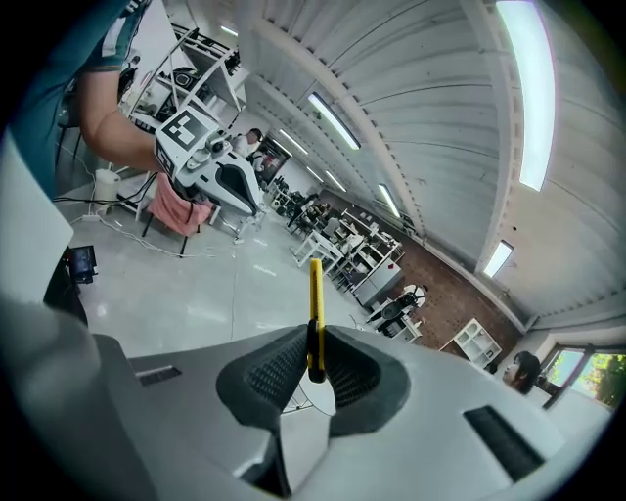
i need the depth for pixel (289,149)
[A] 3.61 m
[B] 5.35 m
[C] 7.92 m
B
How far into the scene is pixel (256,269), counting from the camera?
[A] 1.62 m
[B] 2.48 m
B
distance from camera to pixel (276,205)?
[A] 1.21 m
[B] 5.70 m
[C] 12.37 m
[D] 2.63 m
B
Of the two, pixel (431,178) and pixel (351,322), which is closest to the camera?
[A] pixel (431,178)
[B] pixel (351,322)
A
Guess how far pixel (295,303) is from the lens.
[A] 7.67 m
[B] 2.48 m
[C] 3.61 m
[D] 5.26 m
B
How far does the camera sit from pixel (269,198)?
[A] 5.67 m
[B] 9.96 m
A
